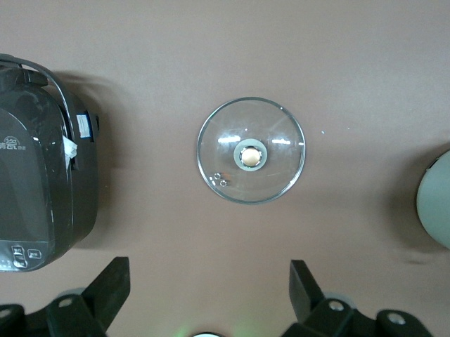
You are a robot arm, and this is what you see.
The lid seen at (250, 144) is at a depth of 564 mm.
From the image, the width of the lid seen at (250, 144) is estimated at 239 mm.
